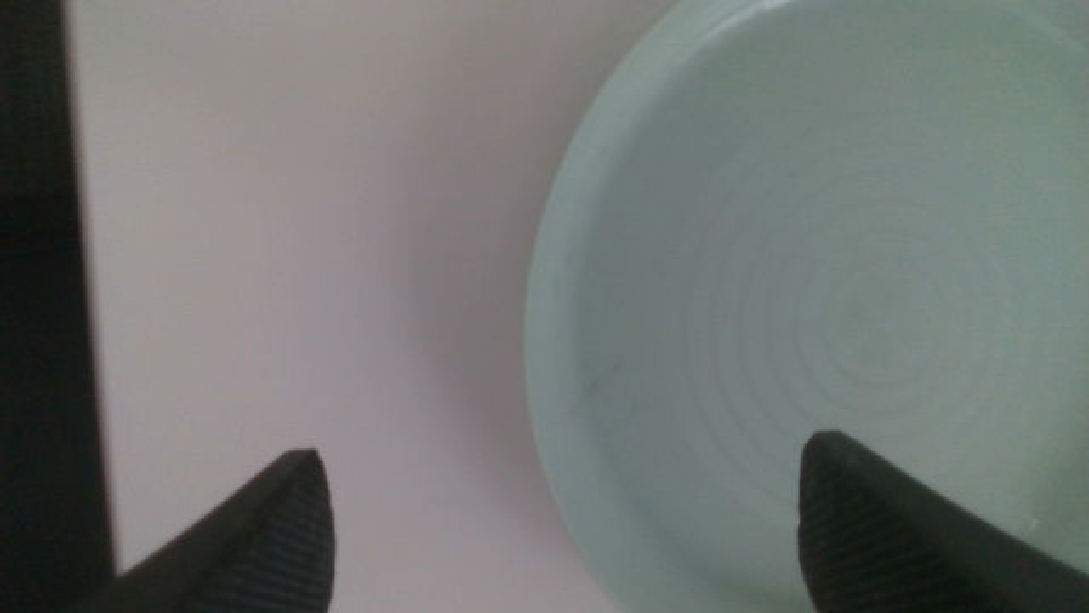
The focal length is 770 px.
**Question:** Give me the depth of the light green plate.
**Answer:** 18.7 cm

